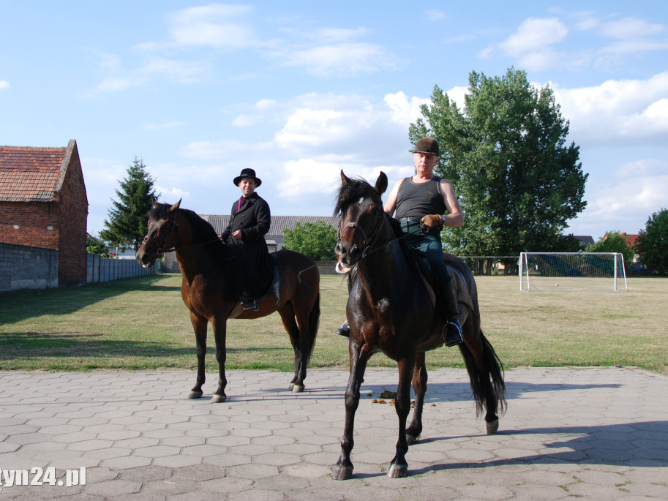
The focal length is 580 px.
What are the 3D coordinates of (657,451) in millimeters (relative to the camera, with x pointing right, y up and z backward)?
(2749, -1711, -4965)

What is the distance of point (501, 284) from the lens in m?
41.8

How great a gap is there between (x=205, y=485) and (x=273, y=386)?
3566 millimetres

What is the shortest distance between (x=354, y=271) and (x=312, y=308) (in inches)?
134

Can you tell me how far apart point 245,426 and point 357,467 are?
1508 mm

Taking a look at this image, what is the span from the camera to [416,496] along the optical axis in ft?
12.9

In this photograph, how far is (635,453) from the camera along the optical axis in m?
4.92

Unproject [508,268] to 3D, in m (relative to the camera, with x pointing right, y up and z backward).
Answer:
(17.27, -1.81, -57.37)

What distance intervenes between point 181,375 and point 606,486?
5.67 meters

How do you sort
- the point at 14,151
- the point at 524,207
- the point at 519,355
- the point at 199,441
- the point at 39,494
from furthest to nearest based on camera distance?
the point at 524,207 → the point at 14,151 → the point at 519,355 → the point at 199,441 → the point at 39,494

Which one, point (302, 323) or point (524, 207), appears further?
point (524, 207)

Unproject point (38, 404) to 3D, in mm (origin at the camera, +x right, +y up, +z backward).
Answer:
(-3200, -1664, -6172)

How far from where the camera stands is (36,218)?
29616 mm

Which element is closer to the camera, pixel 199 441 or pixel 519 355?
pixel 199 441

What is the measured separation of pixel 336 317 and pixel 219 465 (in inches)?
558

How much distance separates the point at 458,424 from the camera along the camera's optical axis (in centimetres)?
593

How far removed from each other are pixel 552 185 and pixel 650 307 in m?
35.6

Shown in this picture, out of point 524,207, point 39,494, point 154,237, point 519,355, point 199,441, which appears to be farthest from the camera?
point 524,207

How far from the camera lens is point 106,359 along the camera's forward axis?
357 inches

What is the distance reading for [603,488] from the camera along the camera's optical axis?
411cm

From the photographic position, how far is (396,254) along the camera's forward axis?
4.68 m

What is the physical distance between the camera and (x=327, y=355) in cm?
1025
